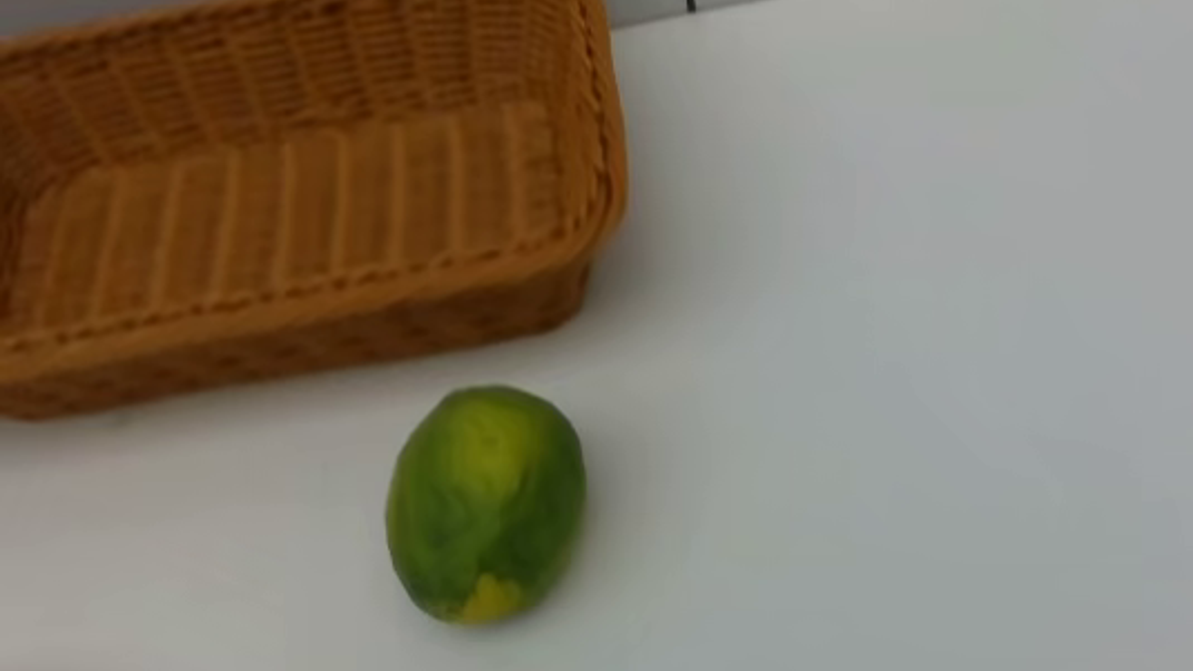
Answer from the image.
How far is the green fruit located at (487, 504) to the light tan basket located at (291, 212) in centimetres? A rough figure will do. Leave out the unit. 23
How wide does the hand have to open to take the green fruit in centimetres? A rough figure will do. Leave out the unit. 6
